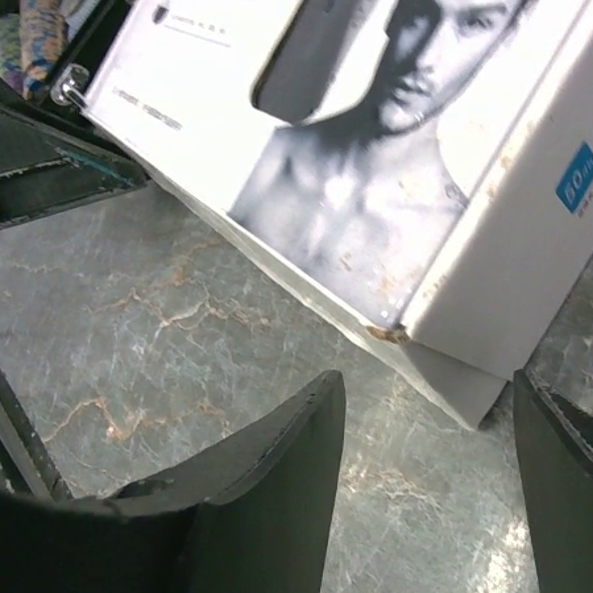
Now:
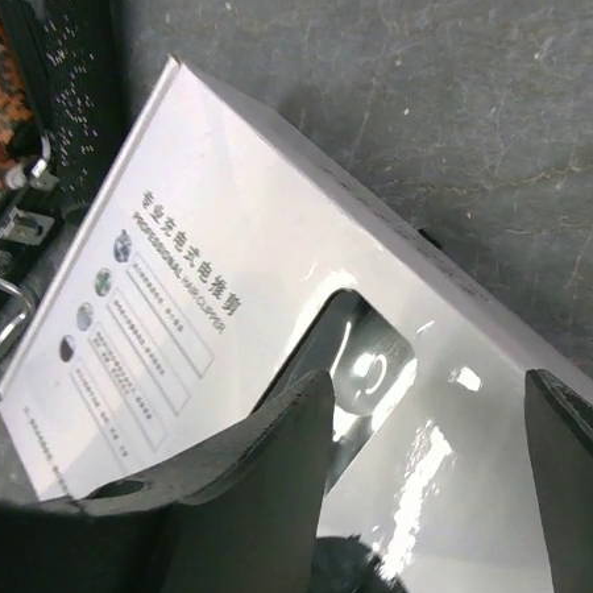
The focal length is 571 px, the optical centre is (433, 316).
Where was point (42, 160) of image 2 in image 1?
out of view
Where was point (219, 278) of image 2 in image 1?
out of view
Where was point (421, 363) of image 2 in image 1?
out of view
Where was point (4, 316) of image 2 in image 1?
hidden
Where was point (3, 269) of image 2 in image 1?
out of view
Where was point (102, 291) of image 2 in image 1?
out of view
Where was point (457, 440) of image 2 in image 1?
out of view
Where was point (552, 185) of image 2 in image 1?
out of view
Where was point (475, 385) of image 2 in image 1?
out of view
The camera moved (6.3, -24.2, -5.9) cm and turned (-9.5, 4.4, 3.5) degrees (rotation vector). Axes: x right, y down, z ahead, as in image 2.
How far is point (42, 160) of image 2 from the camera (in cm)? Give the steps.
Same point in image 1: out of view, so can't triangulate
Estimated depth ≈ 35.2 cm
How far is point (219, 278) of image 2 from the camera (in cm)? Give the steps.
Same point in image 1: out of view, so can't triangulate
Estimated depth ≈ 22.3 cm
